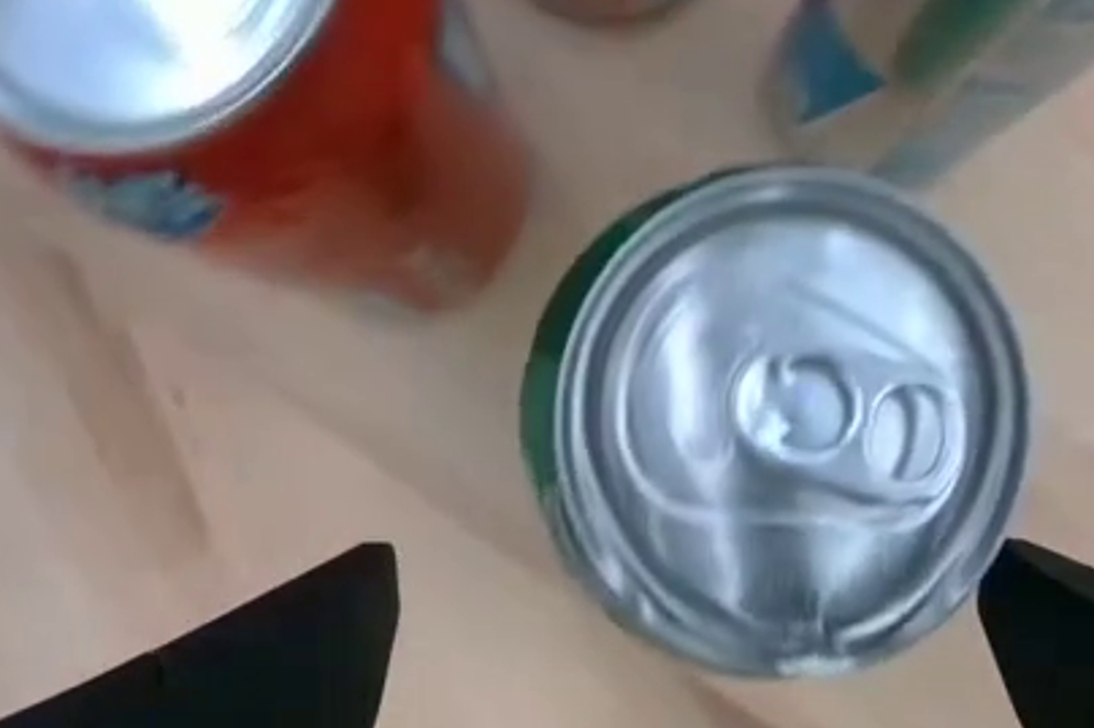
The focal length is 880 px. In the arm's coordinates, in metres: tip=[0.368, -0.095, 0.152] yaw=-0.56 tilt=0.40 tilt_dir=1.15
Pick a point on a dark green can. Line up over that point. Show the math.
Dark green can: at (786, 418)
Where the gripper would land: (707, 571)
Offset right in the picture ≈ 0.007 m
Offset up in the picture ≈ 0.019 m
Picture right, in the arm's axes = (cos(yaw), sin(yaw)) = (cos(-0.56), sin(-0.56)) = (0.847, -0.531)
Picture up, in the arm's axes = (-sin(yaw), cos(yaw)) = (0.531, 0.847)
Move = offset right × picture right + offset up × picture up = 0.007 × (0.847, -0.531) + 0.019 × (0.531, 0.847) = (0.016, 0.012) m
Target = tip + move = (0.368, -0.095) + (0.016, 0.012) = (0.384, -0.083) m
Length of the move = √(0.016² + 0.012²) = 0.02000 m
Lined up already (within 0.02 m)? 0.02000 ≥ 0.02, so no
